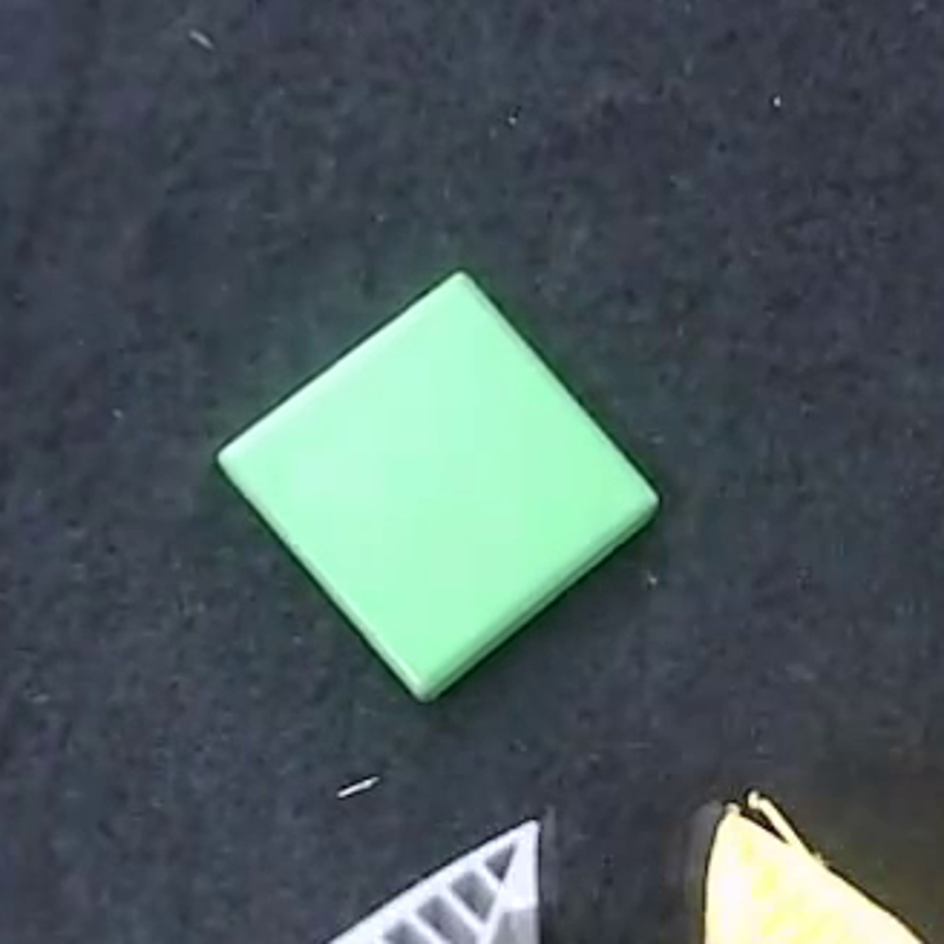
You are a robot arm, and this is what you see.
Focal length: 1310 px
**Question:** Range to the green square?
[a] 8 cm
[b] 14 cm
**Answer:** [b]

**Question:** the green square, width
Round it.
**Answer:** 3 cm

